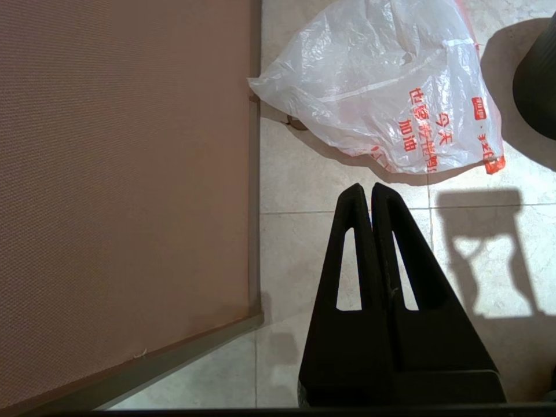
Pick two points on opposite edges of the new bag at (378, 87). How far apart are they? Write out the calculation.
True size: about 37.7 cm
Edges: (250, 87), (485, 87)
Apparent size = 485 - 250 = 235 px
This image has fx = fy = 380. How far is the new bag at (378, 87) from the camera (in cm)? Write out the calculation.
Distance = focal length * true size / apparent size = 380 * 37.7 / 235 = 61.0 cm
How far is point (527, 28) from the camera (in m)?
0.733
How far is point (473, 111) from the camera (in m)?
0.587
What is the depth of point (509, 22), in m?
0.737
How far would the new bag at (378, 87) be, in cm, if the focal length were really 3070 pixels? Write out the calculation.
Distance = focal length * true size / apparent size = 3070 * 37.7 / 235 = 492.5 cm
